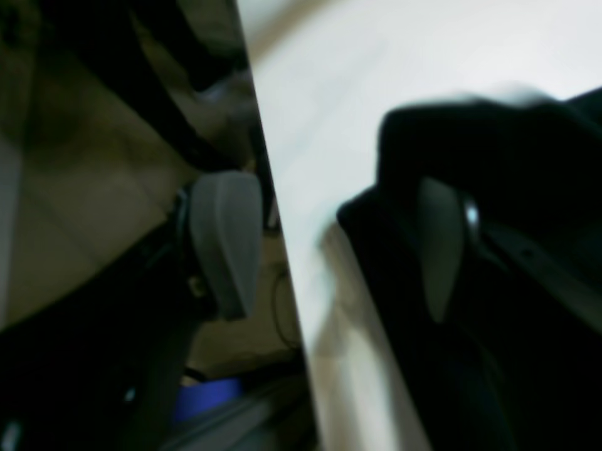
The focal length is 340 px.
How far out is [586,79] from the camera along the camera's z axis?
172 millimetres

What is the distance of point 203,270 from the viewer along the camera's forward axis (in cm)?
8.6

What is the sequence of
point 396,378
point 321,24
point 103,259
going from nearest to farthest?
point 396,378 → point 321,24 → point 103,259

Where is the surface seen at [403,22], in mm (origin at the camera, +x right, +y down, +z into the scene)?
(64, -127, 208)

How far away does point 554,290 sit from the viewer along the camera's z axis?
5.7 centimetres

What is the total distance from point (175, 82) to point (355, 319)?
1247 millimetres

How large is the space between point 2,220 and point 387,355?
1.559 meters

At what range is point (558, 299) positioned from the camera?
5.6 centimetres

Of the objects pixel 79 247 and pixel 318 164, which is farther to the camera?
pixel 79 247

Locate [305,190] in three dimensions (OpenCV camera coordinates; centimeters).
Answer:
(0.3, -2.0, 19.7)

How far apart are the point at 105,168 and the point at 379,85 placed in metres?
1.292

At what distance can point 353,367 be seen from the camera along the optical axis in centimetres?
16.6

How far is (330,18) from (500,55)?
0.108 meters

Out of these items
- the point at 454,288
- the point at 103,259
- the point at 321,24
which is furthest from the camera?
the point at 103,259

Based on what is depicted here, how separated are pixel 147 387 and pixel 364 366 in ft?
0.386

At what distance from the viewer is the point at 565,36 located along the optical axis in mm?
180

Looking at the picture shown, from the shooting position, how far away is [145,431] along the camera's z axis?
0.233ft

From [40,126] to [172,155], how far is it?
598 millimetres

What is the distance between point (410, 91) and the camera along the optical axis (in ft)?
0.636

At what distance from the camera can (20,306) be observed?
1.187 meters

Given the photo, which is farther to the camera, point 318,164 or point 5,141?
point 5,141

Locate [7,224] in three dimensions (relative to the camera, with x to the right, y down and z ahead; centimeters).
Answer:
(-101.4, -0.3, 130.1)
